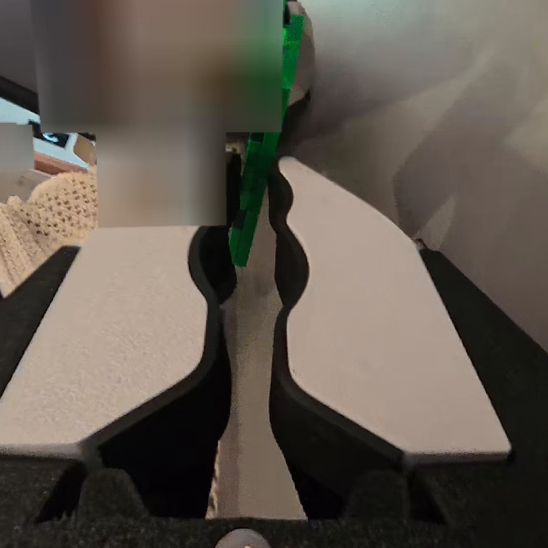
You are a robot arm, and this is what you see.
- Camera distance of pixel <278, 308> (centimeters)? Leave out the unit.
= 26.7
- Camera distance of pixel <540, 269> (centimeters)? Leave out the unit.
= 13.5
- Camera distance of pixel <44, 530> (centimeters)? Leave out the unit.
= 5.5
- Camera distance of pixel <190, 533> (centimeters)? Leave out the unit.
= 5.5
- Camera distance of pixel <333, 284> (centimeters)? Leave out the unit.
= 8.8
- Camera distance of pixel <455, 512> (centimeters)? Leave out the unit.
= 6.3
